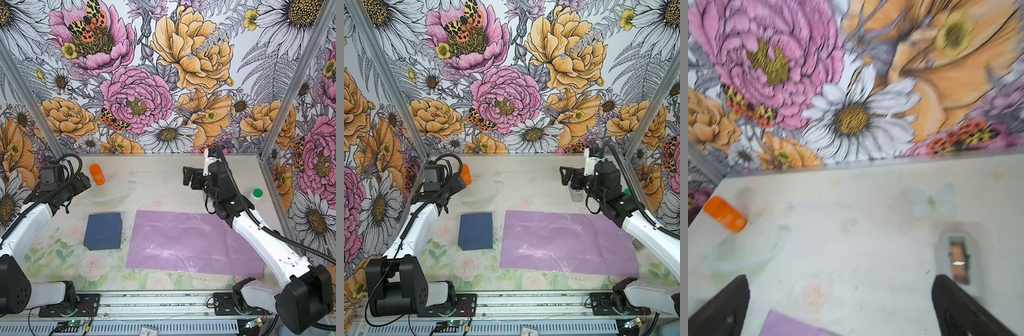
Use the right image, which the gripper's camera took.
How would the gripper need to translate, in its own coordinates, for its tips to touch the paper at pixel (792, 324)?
9.0 centimetres to the left, 30.4 centimetres down, 14.1 centimetres forward.
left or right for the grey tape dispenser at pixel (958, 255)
Right.
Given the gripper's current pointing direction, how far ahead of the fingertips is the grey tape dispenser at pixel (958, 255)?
Approx. 14.4 centimetres.
